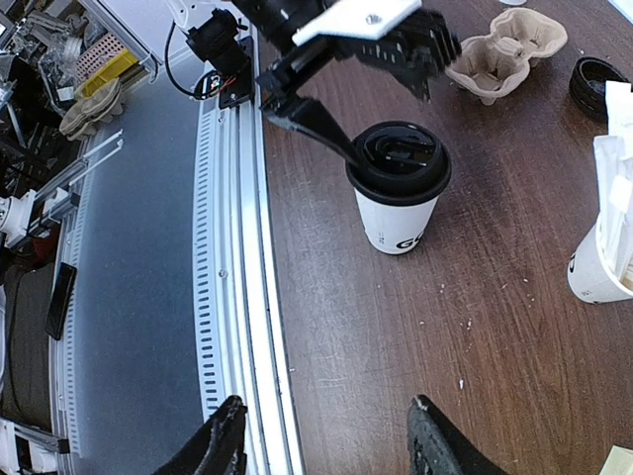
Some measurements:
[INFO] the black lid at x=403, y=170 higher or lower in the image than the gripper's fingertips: higher
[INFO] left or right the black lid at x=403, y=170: right
